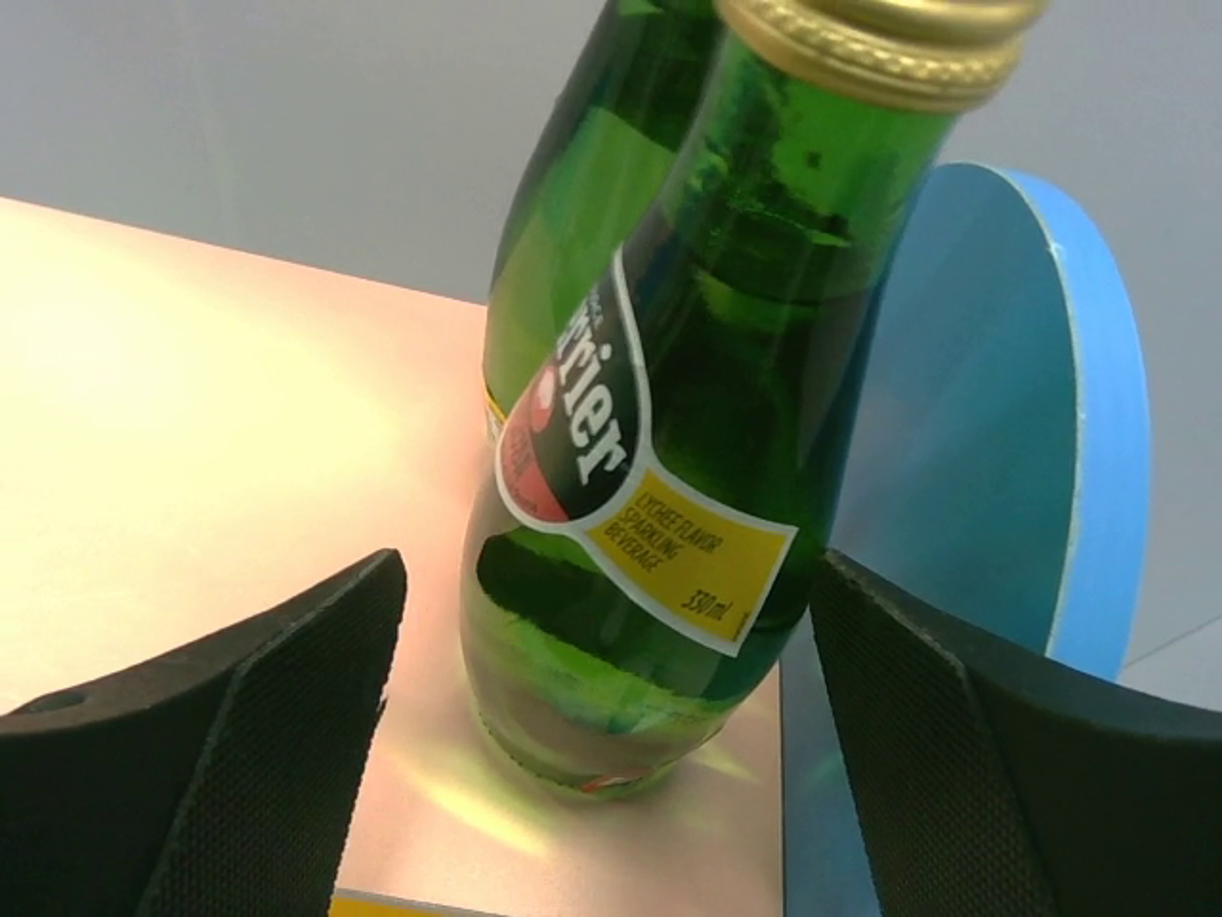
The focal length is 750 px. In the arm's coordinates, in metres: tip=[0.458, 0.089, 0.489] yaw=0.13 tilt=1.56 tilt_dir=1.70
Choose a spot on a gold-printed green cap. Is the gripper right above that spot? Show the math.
Gold-printed green cap: at (923, 56)
Spot straight below the gripper: (559, 702)
Gap right in the image ≈ 0.009 m
Gap up in the image ≈ -0.012 m (measured in the arm's xy plane; from this camera angle, the point appears above the landing spot)
Image right, in the arm's axes = (cos(yaw), sin(yaw)) = (cos(0.13), sin(0.13)) = (0.992, 0.130)
Image up, in the arm's axes = (-sin(yaw), cos(yaw)) = (-0.130, 0.992)
Move = gap right × image right + gap up × image up = 0.009 × (0.992, 0.130) + (-0.012) × (-0.130, 0.992) = (0.010, -0.011) m
New position = tip + move = (0.458, 0.089) + (0.010, -0.011) = (0.468, 0.078) m
Length of the move = √(0.010² + (-0.011)²) = 0.015 m
Lined up (within 0.02 m)? 0.015 < 0.02, so yes
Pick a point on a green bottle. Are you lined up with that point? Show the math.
Green bottle: at (652, 516)
Spot straight below the gripper: (559, 702)
Gap right in the image ≈ -0.002 m
Gap up in the image ≈ -0.022 m (measured in the arm's xy plane; from this camera angle, the point appears above the landing spot)
Image right, in the arm's axes = (cos(yaw), sin(yaw)) = (cos(0.13), sin(0.13)) = (0.992, 0.130)
Image up, in the arm's axes = (-sin(yaw), cos(yaw)) = (-0.130, 0.992)
Move = gap right × image right + gap up × image up = -0.002 × (0.992, 0.130) + (-0.022) × (-0.130, 0.992) = (0.001, -0.022) m
New position = tip + move = (0.458, 0.089) + (0.001, -0.022) = (0.459, 0.067) m
Length of the move = √(0.001² + (-0.022)²) = 0.022 m
Lined up (within 0.02 m)? 0.022 ≥ 0.02, so no
